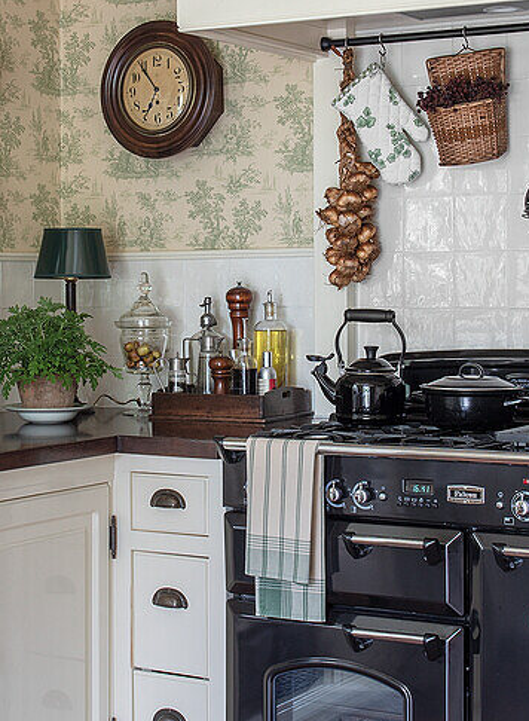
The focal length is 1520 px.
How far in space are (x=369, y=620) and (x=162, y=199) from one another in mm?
1653

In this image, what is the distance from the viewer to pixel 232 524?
3.56m

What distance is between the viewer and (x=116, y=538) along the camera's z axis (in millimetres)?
3782

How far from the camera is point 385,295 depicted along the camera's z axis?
13.3 feet

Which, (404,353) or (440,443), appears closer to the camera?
(440,443)

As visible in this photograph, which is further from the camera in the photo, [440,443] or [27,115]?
[27,115]

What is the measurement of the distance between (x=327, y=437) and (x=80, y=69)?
5.92 ft

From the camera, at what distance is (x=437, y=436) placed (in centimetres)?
339

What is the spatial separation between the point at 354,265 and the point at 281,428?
568 mm

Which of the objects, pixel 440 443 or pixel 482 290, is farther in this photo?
pixel 482 290

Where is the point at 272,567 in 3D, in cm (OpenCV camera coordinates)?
(2, 46, 343)

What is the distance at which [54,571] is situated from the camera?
359 centimetres

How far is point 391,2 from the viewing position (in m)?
3.38

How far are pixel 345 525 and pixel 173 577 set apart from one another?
54 centimetres

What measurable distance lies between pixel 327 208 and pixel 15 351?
907mm

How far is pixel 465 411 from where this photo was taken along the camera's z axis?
3477 mm

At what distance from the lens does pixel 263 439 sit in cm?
345

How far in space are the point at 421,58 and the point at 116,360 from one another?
136 cm

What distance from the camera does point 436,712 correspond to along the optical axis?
3287mm

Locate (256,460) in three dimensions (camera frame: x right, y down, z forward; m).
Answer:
(-0.02, 0.22, 3.44)

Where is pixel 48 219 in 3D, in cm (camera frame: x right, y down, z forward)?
(-67, -44, 469)
